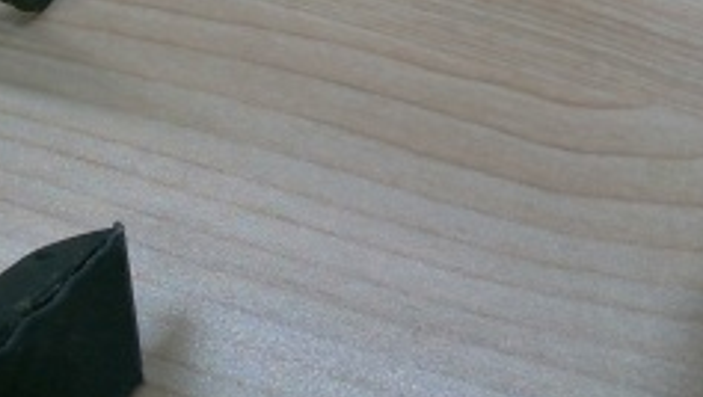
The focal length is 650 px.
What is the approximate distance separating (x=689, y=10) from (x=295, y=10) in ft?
0.256

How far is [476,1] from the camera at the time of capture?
0.419ft

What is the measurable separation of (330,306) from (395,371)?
0.014 m

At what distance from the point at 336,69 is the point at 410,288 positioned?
0.149 feet

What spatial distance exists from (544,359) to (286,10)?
8.2cm

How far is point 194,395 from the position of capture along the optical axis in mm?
95

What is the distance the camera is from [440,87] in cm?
11.8

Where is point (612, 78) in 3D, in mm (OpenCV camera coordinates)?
(48, -22, 117)

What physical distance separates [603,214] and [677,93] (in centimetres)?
3.0

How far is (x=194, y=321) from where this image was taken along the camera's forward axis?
10.0 centimetres

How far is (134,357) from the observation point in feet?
0.289

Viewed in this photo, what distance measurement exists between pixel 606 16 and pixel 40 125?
108mm

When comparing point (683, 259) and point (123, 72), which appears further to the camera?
point (123, 72)

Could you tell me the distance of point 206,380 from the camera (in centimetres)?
9.6

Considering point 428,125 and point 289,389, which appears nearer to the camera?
point 289,389

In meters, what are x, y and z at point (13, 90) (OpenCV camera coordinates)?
(-0.063, -0.020, 0.124)

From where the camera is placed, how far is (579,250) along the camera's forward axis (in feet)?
0.333

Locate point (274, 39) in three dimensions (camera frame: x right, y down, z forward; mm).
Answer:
(-15, -31, 126)

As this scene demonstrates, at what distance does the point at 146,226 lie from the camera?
108 mm

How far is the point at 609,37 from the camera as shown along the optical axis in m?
0.121
